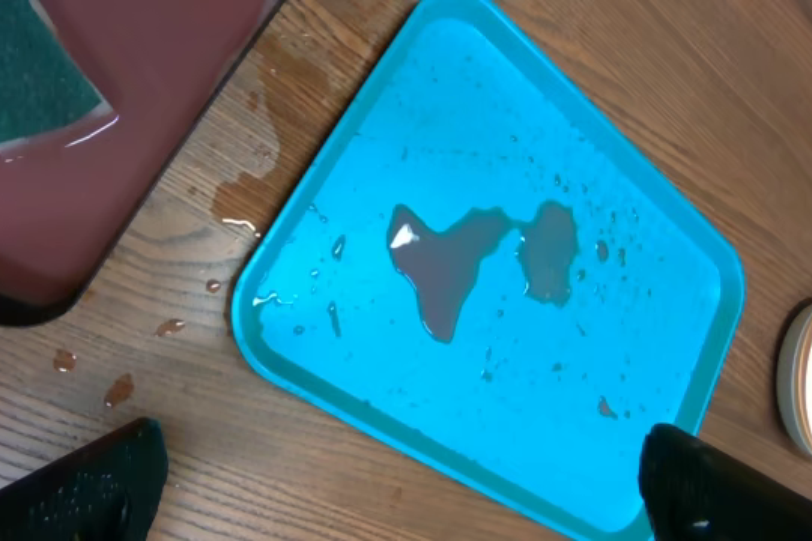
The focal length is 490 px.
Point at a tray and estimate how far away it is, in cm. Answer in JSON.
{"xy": [627, 347], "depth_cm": 42.3}
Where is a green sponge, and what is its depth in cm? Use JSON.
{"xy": [14, 63], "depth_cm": 22.1}
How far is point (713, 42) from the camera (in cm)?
48.0
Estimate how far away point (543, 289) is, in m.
0.384
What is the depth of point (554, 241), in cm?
38.8
